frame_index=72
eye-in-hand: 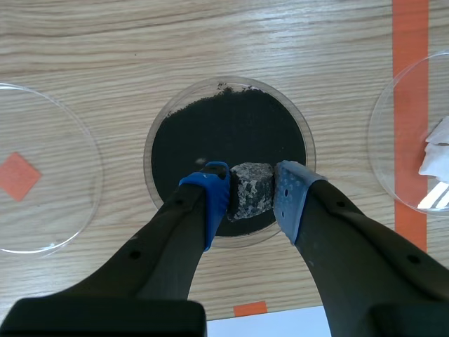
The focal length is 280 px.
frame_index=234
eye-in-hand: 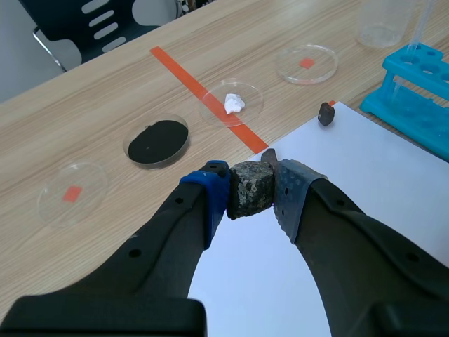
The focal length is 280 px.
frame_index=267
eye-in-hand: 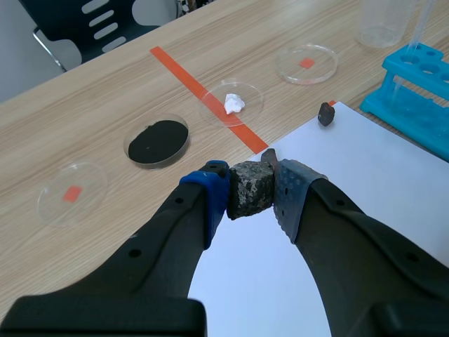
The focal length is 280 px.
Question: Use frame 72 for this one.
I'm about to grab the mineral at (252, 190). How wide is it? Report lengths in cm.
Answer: 2.3 centimetres

